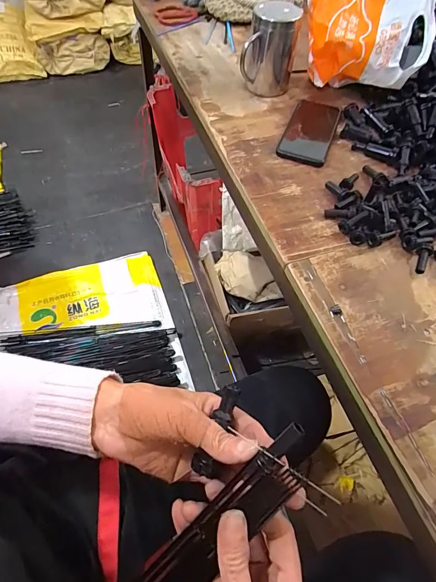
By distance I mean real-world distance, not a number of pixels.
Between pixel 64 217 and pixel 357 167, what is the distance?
3.889 feet

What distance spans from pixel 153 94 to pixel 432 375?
0.959 m

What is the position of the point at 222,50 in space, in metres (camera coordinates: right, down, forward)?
(0.009, -0.488, 0.682)

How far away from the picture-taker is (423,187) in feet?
1.558

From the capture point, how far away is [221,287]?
3.268ft

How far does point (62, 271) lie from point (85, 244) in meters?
0.149

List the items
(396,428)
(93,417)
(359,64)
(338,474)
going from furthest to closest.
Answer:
(338,474) > (359,64) > (396,428) > (93,417)

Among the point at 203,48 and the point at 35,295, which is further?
the point at 35,295

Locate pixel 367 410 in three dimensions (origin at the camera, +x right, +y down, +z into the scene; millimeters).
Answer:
(140, 111, 335)

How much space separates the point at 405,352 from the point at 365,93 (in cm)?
48.6

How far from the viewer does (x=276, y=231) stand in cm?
43.7

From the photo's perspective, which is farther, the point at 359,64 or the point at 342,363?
the point at 359,64

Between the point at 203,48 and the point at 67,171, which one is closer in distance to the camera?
the point at 203,48

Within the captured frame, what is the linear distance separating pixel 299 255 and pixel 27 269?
1141 millimetres

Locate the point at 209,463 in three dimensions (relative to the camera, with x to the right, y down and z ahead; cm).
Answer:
(-0.7, 12.8, 26.5)

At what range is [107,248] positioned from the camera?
1.321m

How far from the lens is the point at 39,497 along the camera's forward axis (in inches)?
14.40

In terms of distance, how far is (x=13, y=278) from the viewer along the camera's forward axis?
1.214 metres

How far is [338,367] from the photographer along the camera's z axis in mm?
359

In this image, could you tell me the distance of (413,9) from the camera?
0.502 metres

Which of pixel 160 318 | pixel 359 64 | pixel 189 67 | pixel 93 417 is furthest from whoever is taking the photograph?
pixel 160 318

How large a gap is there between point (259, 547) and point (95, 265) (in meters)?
1.131

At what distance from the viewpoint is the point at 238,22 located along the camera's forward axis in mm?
728
